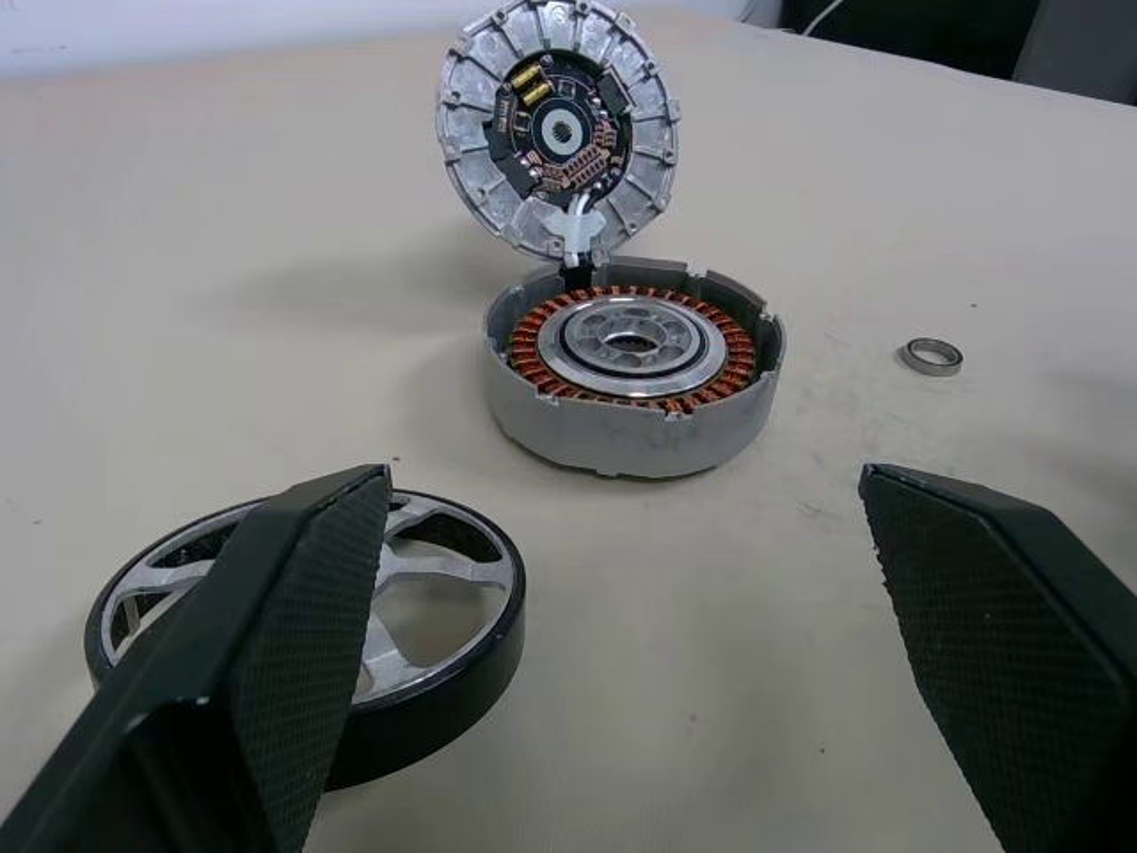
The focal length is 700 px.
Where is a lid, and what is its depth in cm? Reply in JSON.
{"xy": [558, 111], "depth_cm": 24.4}
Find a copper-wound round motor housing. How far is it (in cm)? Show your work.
Location: (642, 372)
Edge pixels: (489, 367), (780, 367)
Span in the image = 780 - 489 = 291 px
True span ~ 8.8 cm
Distance from the camera = focal length * true span / span in the image = 700 * 8.8 / 291 = 21.2 cm
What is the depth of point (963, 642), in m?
0.079
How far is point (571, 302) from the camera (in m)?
0.239
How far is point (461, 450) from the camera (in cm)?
21.3
